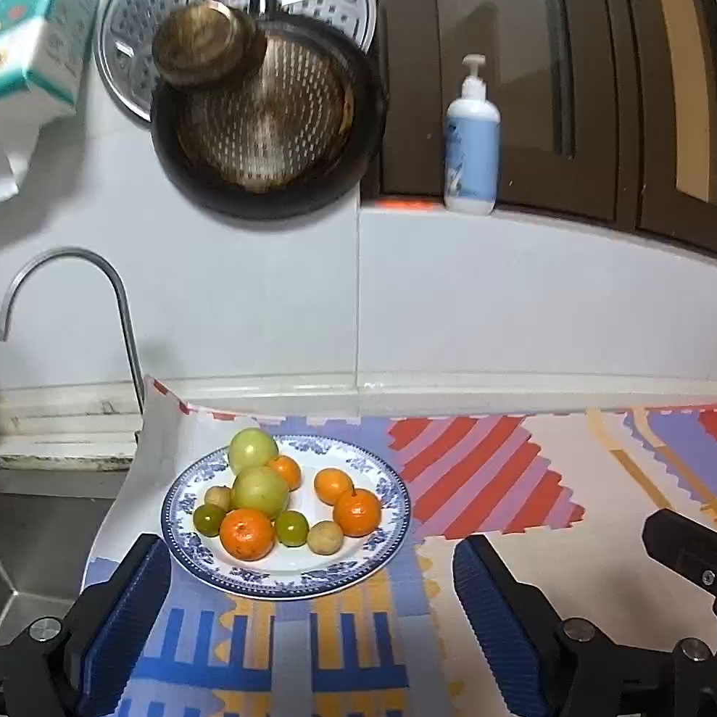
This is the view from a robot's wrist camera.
- If I'm looking through this camera, how far away is the big orange at pixel (x=246, y=531)?
- About 330 millimetres.
- Let's figure out how wide the big orange at pixel (x=246, y=531) is.
- About 42 millimetres.
- What is the distance between the camera and the blue-and-white plate at pixel (x=286, y=573)?
- About 324 millimetres.
